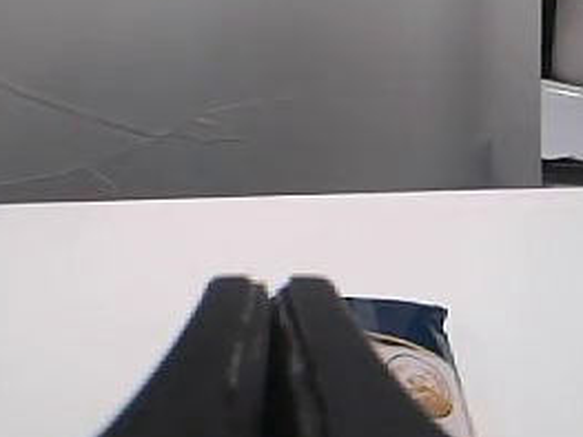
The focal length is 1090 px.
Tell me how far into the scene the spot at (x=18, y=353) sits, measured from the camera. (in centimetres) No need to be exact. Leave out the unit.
55

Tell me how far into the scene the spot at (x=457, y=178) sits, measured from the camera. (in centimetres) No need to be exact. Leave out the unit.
97

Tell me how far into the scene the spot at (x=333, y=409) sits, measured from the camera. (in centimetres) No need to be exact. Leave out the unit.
9

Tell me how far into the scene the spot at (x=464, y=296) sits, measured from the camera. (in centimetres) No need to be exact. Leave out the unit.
60

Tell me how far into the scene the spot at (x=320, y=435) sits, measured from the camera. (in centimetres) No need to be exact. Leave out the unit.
8

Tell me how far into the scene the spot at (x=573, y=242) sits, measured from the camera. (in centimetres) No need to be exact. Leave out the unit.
65

